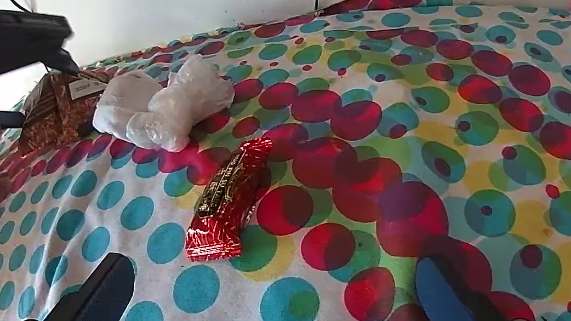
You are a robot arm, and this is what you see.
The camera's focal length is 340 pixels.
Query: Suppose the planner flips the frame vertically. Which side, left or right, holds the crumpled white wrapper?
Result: left
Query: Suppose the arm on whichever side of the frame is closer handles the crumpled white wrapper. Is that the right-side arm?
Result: no
